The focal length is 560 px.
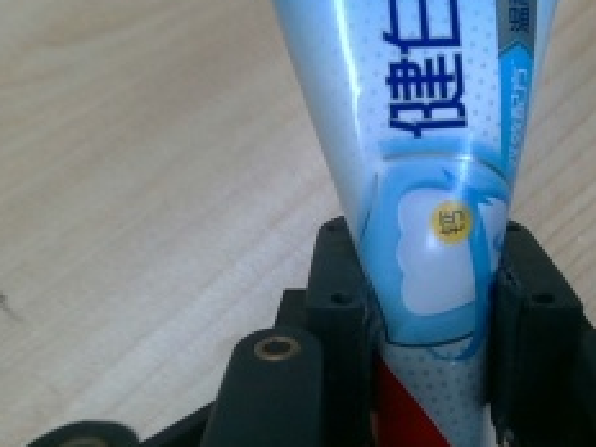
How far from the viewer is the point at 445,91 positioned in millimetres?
76

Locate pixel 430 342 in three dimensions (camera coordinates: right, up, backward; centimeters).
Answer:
(2.0, -1.8, -8.2)

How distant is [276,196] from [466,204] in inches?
4.47

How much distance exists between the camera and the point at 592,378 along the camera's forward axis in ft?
0.206

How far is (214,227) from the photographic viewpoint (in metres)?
0.189

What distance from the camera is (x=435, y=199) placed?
7.8 cm

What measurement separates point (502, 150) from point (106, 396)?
157 mm

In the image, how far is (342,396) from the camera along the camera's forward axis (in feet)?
0.260

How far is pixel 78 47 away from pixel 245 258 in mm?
97

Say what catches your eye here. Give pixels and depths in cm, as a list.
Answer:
- tube [435, 140]: 7.7 cm

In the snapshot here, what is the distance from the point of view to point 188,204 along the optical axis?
0.630ft

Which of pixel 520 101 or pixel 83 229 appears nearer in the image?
pixel 520 101

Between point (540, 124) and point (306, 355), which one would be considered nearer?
point (306, 355)

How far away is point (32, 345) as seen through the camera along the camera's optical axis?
0.194m

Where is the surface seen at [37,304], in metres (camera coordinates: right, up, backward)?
(-0.086, -0.027, -0.195)

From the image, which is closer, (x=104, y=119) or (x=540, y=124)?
(x=540, y=124)

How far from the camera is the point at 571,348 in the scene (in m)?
0.072

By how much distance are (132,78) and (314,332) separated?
153 mm
